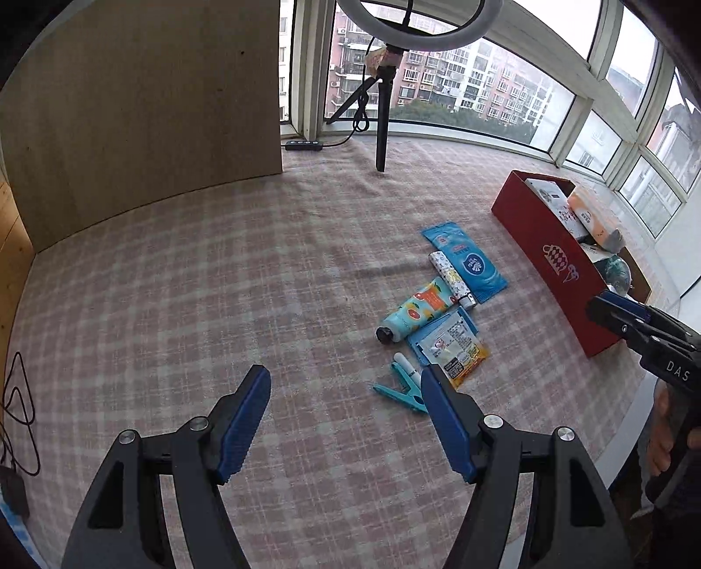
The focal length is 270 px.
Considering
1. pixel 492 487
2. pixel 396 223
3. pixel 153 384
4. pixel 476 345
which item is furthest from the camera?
pixel 396 223

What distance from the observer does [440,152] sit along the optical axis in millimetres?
512

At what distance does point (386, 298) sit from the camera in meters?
0.284

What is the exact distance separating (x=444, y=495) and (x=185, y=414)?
0.242 metres

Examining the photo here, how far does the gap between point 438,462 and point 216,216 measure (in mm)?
389

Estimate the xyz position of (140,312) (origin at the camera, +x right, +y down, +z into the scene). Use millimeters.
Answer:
(-233, 18, 240)

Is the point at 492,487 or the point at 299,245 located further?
the point at 299,245

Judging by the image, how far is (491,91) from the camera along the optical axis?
484 mm

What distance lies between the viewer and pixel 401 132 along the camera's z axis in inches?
20.52

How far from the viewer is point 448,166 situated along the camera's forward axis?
47.8 centimetres

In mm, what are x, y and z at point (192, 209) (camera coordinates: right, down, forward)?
(-224, -126, 332)

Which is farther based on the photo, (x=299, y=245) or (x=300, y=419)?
(x=299, y=245)

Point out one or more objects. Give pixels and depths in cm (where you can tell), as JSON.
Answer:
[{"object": "wooden board", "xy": [144, 109]}, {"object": "tripod", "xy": [381, 131], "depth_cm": 38.6}, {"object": "teal clip", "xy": [411, 398], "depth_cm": 21.7}, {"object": "white pen", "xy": [407, 365], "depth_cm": 23.8}, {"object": "snack sachet", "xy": [456, 345], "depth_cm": 25.2}, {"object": "colourful tube", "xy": [415, 310], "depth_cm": 26.4}]

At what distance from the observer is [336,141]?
47.3 centimetres

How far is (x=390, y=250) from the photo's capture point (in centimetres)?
32.3

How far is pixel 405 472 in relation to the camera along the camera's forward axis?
0.627ft

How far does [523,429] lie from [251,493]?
0.271 m

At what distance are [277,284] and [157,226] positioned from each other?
0.727ft
